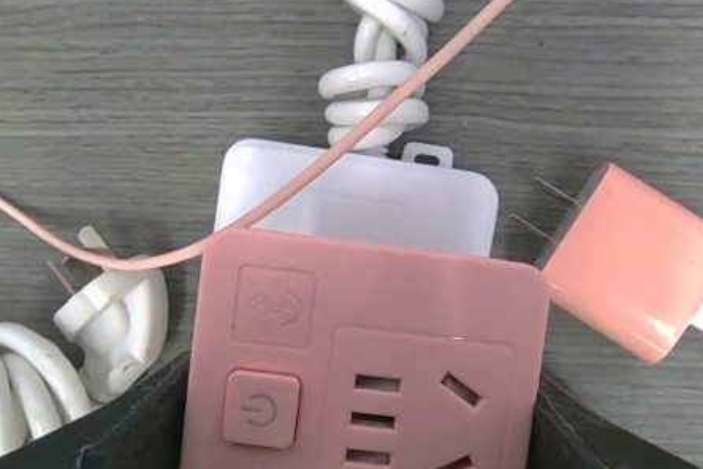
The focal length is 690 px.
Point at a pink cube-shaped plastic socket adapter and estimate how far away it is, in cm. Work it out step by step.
Position in the image: (368, 343)
Opposite edges: (187, 394), (528, 437)
Size in the image = sqrt((528 - 187)^2 + (437 - 394)^2) = 344 px
Real size: about 5.7 cm
Distance from the camera = focal length * real size / size in the image = 690 * 5.7 / 344 = 11.4 cm
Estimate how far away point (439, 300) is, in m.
0.112
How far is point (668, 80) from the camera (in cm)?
20.8
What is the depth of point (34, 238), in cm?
23.3
